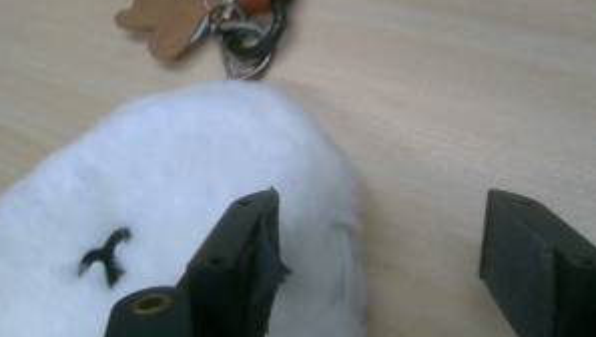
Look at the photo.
distance from camera to the plush at (167, 253):
14 centimeters
farther of the surface at (336, 45) and the surface at (440, 135):
The surface at (336, 45)
d(the plush at (167, 253), the surface at (440, 135)):
10 centimeters
the surface at (382, 243) distance from viewpoint:
13 centimeters
